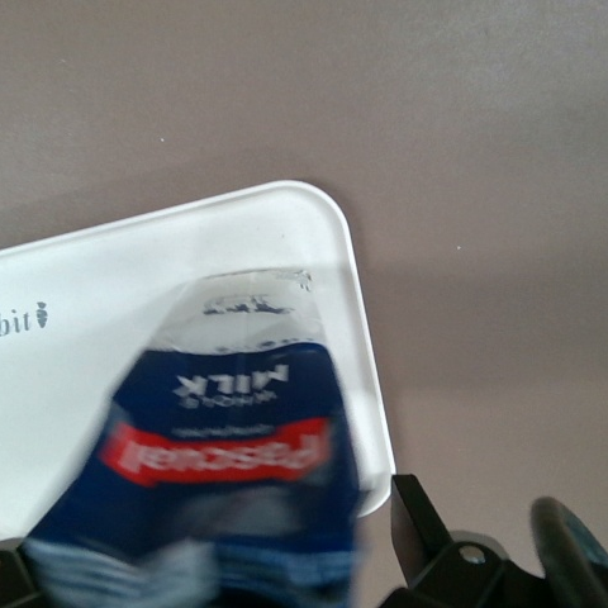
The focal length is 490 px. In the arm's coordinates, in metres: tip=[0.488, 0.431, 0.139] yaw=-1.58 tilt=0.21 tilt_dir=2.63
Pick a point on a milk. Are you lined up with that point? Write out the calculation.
Milk: at (232, 456)
Where the gripper would land: (282, 339)
Offset right in the picture ≈ -0.001 m
Offset up in the picture ≈ 0.023 m (measured parallel to the ground, though from here the point appears below the landing spot)
Picture right, in the arm's axes = (cos(yaw), sin(yaw)) = (cos(-1.58), sin(-1.58)) = (-0.009, -1.000)
Picture up, in the arm's axes = (-sin(yaw), cos(yaw)) = (1.000, -0.009)
Move = offset right * picture right + offset up * picture up = -0.001 * (-0.009, -1.000) + 0.023 * (1.000, -0.009) = (0.023, 0.001) m
Goal = tip + move = (0.488, 0.431) + (0.023, 0.001) = (0.511, 0.432) m
Distance to move = sqrt(0.023^2 + 0.001^2) = 0.023 m
Lined up (within 0.02 m)? 0.023 >= 0.02, so no
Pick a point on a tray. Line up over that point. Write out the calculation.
Tray: at (23, 380)
Where the gripper would land: (282, 339)
Offset right in the picture ≈ -0.162 m
Offset up in the picture ≈ -0.028 m
Picture right, in the arm's axes = (cos(yaw), sin(yaw)) = (cos(-1.58), sin(-1.58)) = (-0.009, -1.000)
Picture up, in the arm's axes = (-sin(yaw), cos(yaw)) = (1.000, -0.009)
Move = offset right * picture right + offset up * picture up = -0.162 * (-0.009, -1.000) + (-0.028) * (1.000, -0.009) = (-0.027, 0.162) m
Goal = tip + move = (0.488, 0.431) + (-0.027, 0.162) = (0.461, 0.593) m
Distance to move = sqrt((-0.027)^2 + 0.162^2) = 0.164 m
Lined up to begin with (within 0.02 m)? 0.164 >= 0.02, so no
